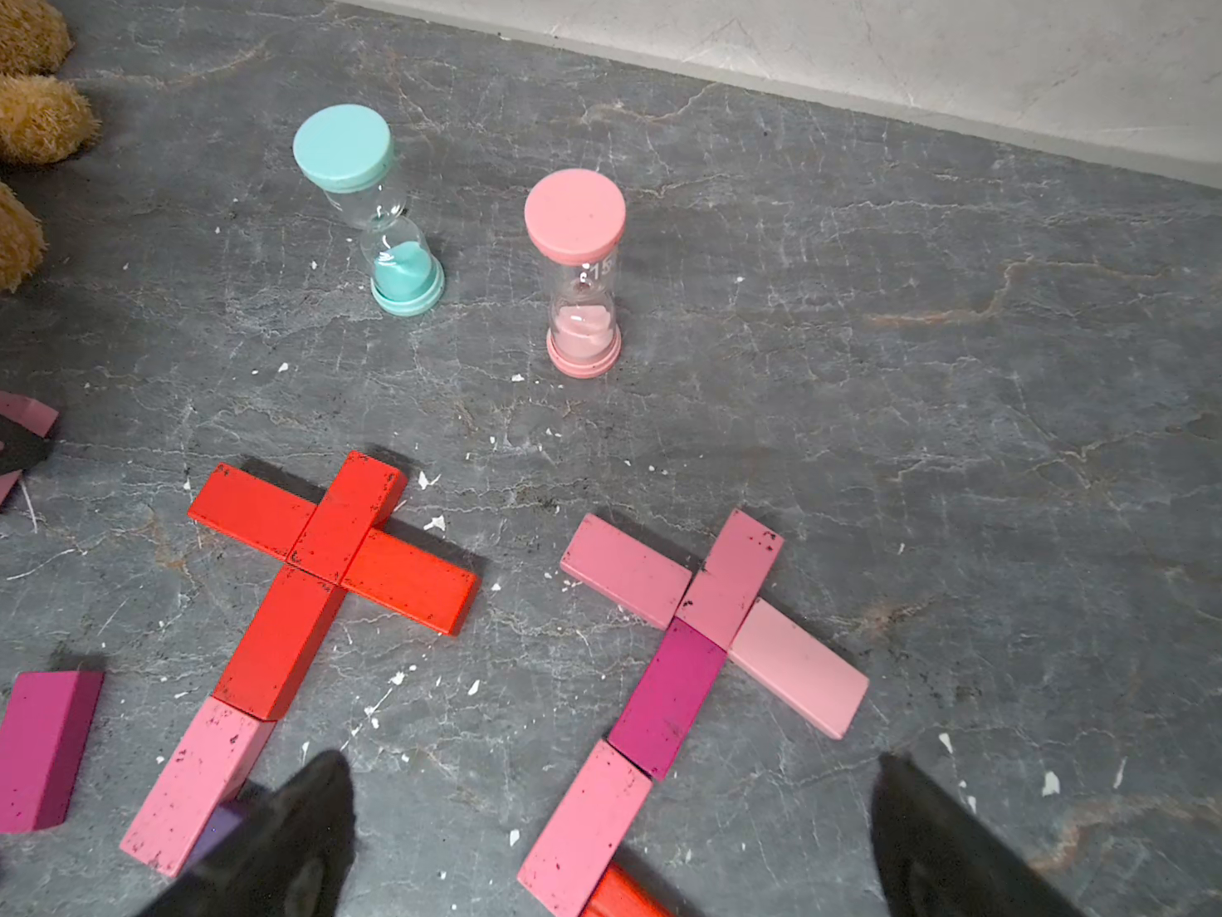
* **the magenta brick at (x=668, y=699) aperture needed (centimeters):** 3
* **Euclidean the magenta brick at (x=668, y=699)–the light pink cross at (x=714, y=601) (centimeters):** 5
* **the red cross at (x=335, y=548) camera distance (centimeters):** 27
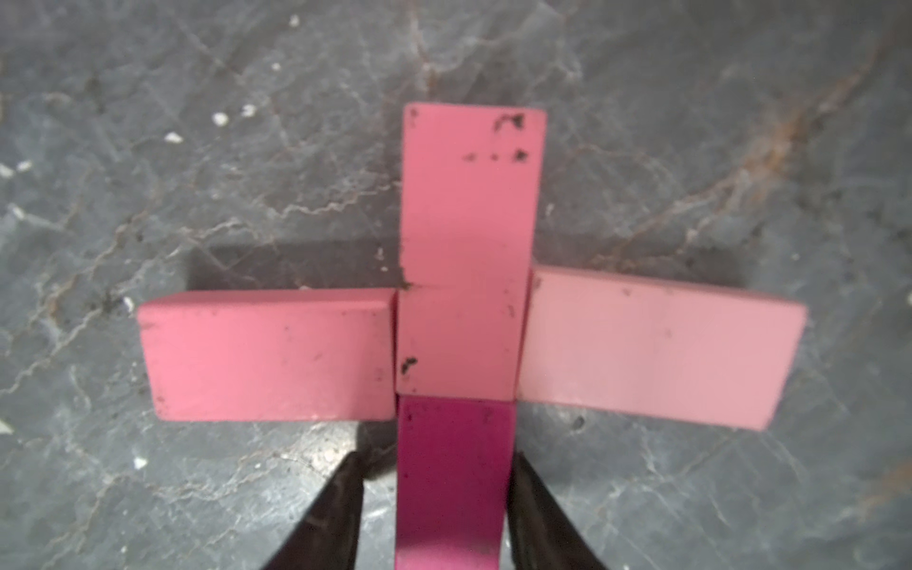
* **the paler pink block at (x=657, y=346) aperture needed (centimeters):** 3
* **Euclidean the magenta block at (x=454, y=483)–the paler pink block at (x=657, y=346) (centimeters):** 6
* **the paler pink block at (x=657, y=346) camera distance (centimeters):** 7
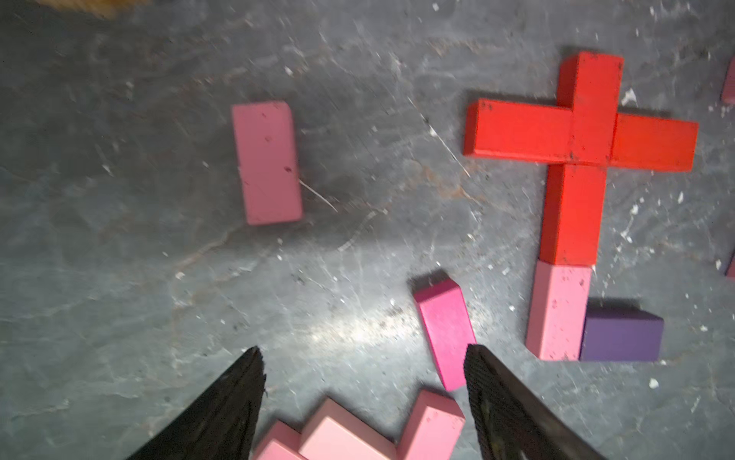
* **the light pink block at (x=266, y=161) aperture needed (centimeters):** 3
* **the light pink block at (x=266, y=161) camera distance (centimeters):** 14
